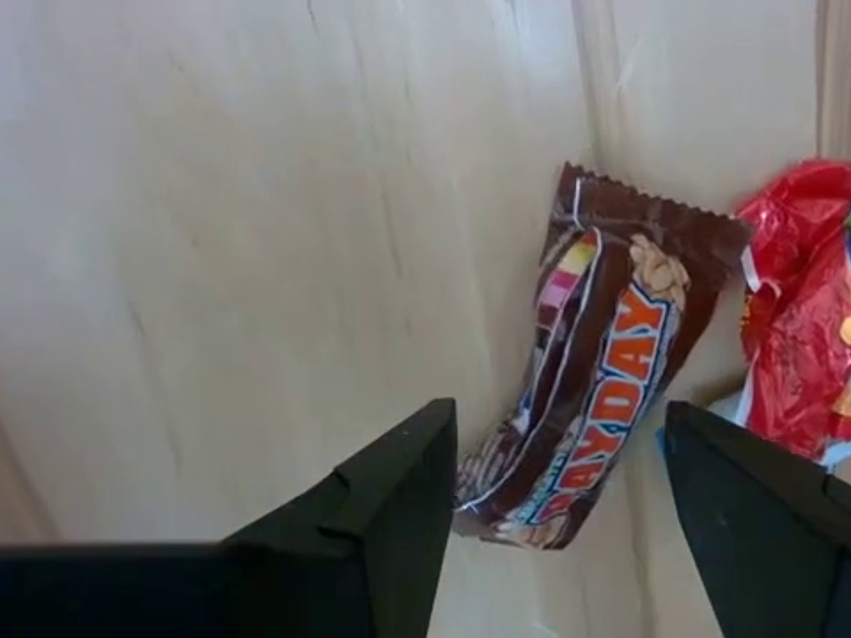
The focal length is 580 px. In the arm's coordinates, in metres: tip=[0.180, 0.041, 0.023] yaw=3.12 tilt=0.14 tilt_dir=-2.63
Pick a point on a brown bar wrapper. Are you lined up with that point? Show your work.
Brown bar wrapper: at (596, 383)
Spot straight below the gripper: (556, 405)
Offset right in the image ≈ 0.009 m
Offset up in the image ≈ 0.004 m
Image right, in the arm's axes = (cos(yaw), sin(yaw)) = (cos(3.12), sin(3.12)) = (-1.000, 0.022)
Image up, in the arm's axes = (-sin(yaw), cos(yaw)) = (-0.022, -1.000)
Move = offset right × image right + offset up × image up = 0.009 × (-1.000, 0.022) + 0.004 × (-0.022, -1.000) = (-0.009, -0.004) m
Goal = tip + move = (0.180, 0.041) + (-0.009, -0.004) = (0.171, 0.037) m
Length of the move = √((-0.009)² + (-0.004)²) = 0.010 m
Lined up (within 0.02 m)? 0.010 < 0.02, so yes
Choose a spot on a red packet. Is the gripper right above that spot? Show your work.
Red packet: at (835, 319)
Spot straight below the gripper: (556, 405)
Offset right in the image ≈ 0.062 m
Offset up in the image ≈ 0.015 m
Image right, in the arm's axes = (cos(yaw), sin(yaw)) = (cos(3.12), sin(3.12)) = (-1.000, 0.022)
Image up, in the arm's axes = (-sin(yaw), cos(yaw)) = (-0.022, -1.000)
Move = offset right × image right + offset up × image up = 0.062 × (-1.000, 0.022) + 0.015 × (-0.022, -1.000) = (-0.062, -0.014) m
Goal = tip + move = (0.180, 0.041) + (-0.062, -0.014) = (0.118, 0.027) m
Length of the move = √((-0.062)² + (-0.014)²) = 0.064 m
Lined up (within 0.02 m)? 0.064 ≥ 0.02, so no
